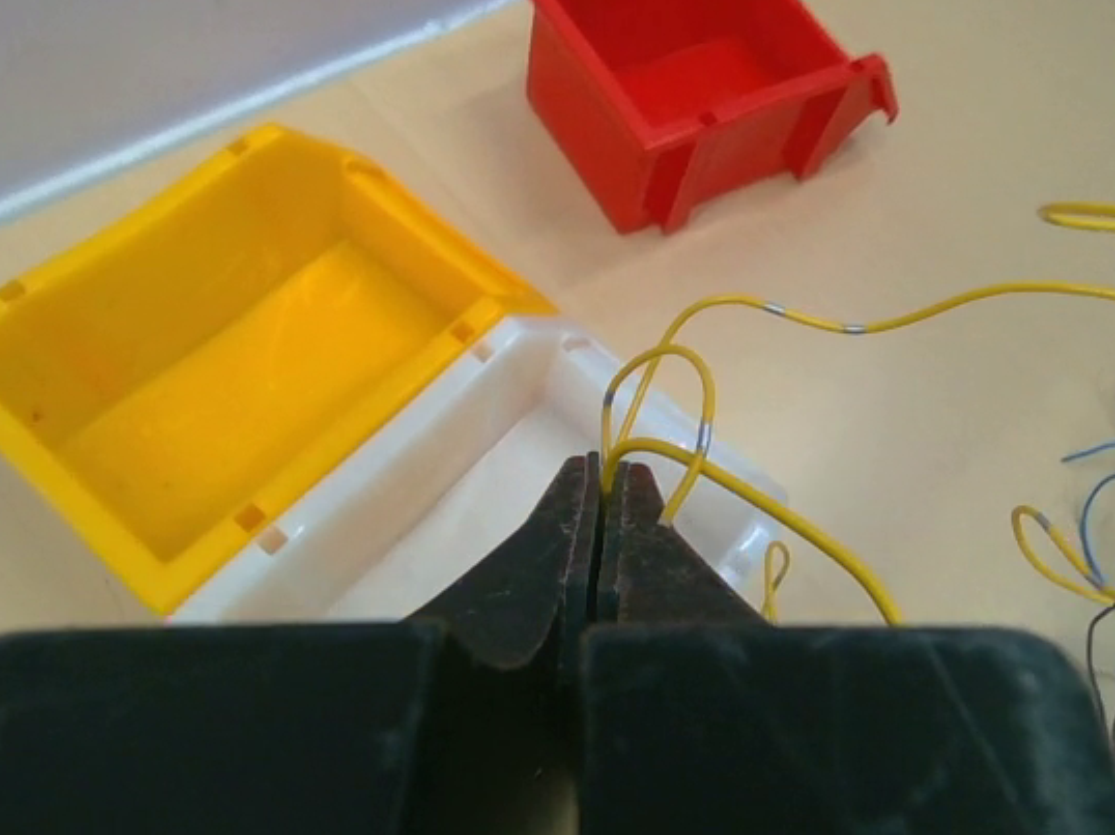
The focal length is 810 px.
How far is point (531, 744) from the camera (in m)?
0.05
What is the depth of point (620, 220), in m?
0.40
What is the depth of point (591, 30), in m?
0.41
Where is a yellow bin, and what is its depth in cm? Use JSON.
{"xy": [183, 369], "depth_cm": 33.0}
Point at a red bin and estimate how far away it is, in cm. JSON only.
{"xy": [684, 79], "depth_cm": 46.0}
